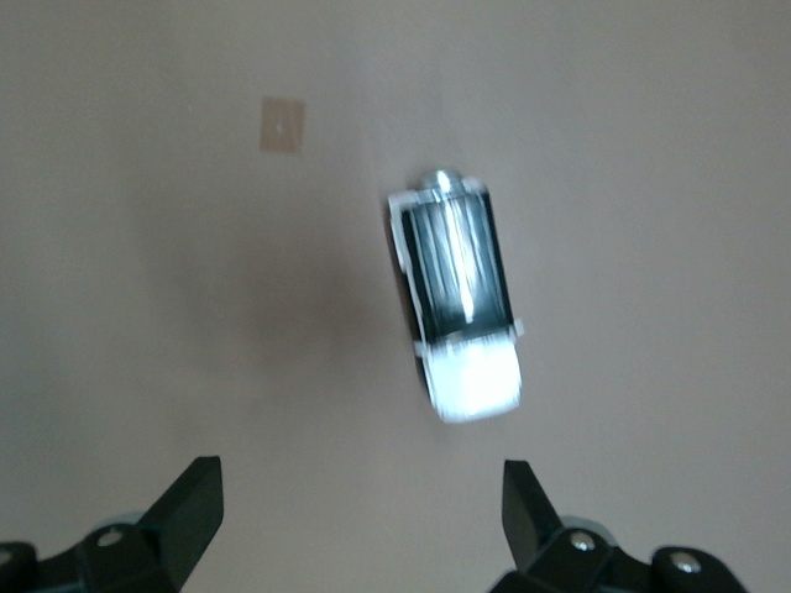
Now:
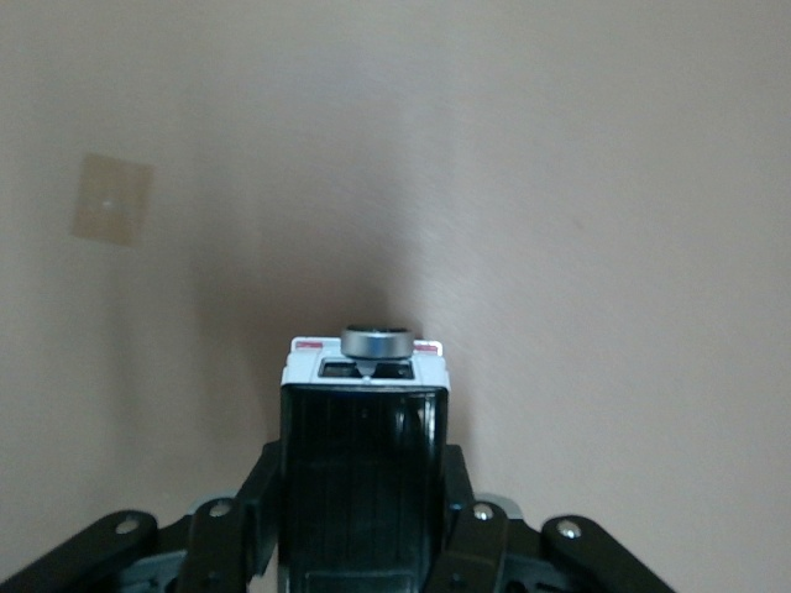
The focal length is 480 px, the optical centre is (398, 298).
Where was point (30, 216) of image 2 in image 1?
[234, 141]
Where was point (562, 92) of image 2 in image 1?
[569, 20]
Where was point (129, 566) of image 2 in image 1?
on the gripper
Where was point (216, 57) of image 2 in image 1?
[338, 24]
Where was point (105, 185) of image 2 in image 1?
[277, 117]
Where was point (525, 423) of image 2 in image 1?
[558, 252]
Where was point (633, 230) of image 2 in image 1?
[624, 113]
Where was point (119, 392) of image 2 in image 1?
[296, 249]
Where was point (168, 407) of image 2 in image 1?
[327, 256]
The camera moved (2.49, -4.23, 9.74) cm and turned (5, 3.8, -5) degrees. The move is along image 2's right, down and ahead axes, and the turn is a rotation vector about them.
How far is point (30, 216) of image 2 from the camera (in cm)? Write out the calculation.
Match in image 1: (234, 141)
Lens distortion: small
With the camera's turn undone = (234, 141) rotated by (-5, -3.8, 5) degrees = (215, 168)
Disparity in x = 215 - 30 = 185 px
Pixels from centre = 215 - 398 = -183 px
Depth = (focal length * move right - pixels from centre * move ahead) / disparity = (480 * 2.49 - (-183) * 9.74) / 185 = (1195.2 - (-1782.42)) / 185 = 2977.62 / 185 = 16.1 cm
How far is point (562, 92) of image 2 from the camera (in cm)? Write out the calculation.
Match in image 1: (569, 20)
Lens distortion: small
With the camera's turn undone = (569, 20) rotated by (-5, -3.8, 5) degrees = (548, 92)
Disparity in x = 548 - 562 = -14 px
Pixels from centre = 548 - 398 = 150 px
Depth = (focal length * move right - pixels from centre * move ahead) / disparity = (480 * 2.49 - 150 * 9.74) / (-14) = (1195.2 - 1461) / (-14) = -265.8 / (-14) = 19.0 cm
